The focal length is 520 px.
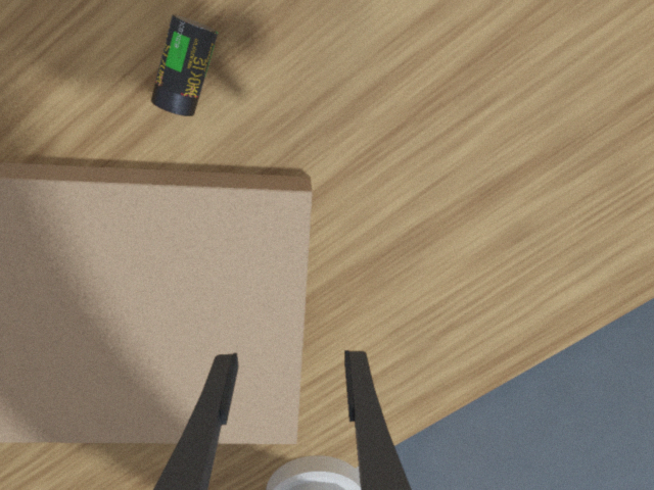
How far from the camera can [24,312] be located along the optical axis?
0.34 m

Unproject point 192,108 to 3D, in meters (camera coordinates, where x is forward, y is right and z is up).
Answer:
(0.304, -0.079, 0.080)

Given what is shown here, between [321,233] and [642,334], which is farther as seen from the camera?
[642,334]

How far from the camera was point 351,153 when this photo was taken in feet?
1.12

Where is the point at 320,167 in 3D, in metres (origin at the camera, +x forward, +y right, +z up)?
(0.344, -0.004, 0.051)

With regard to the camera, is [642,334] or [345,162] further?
[642,334]

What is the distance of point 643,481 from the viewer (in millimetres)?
568

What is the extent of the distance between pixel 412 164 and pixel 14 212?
251 millimetres

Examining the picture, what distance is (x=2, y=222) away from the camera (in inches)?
12.35

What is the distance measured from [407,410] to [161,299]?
22.8 centimetres

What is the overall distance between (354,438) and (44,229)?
0.30 m

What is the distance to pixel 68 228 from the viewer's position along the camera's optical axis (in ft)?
1.04

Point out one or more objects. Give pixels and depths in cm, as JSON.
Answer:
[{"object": "box", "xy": [112, 296], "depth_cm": 34.1}, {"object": "battery", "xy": [183, 65], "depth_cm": 28.7}]

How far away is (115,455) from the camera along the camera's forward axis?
0.44m

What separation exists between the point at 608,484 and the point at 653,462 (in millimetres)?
53

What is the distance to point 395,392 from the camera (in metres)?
0.43

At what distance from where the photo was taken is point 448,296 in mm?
394
